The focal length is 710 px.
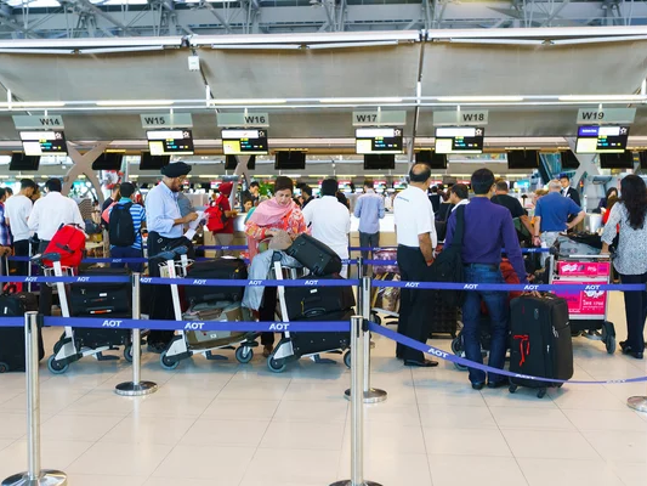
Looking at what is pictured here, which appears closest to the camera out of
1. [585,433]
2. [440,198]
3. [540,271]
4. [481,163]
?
[585,433]

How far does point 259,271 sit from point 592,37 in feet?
23.5

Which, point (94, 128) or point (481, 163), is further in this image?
point (481, 163)

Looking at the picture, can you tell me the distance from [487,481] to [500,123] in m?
10.8

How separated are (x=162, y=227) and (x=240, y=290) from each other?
1118 millimetres

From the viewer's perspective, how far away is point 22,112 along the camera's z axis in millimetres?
13904

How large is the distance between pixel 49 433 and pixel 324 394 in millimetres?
2083

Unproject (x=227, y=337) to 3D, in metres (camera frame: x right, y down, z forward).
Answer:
(-0.89, 0.87, 6.61)

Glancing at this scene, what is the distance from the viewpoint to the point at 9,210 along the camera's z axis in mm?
9659

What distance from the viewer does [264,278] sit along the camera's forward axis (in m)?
6.51

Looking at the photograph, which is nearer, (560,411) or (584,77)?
(560,411)

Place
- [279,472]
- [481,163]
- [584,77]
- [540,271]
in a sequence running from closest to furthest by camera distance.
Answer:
[279,472] → [540,271] → [584,77] → [481,163]

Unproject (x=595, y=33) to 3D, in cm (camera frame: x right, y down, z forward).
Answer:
(401, -309, 1062)

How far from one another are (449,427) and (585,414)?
108cm

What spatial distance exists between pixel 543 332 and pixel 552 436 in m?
0.96

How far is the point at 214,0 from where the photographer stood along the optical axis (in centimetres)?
1931

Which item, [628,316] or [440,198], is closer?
[628,316]

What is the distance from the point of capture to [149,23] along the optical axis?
69.7 feet

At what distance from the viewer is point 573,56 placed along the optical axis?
11.3 metres

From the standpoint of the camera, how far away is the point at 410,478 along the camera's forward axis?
157 inches

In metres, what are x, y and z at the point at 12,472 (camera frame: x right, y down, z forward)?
(-1.77, 1.30, 4.04)

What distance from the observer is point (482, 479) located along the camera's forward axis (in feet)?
13.0

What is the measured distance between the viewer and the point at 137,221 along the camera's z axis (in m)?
8.46
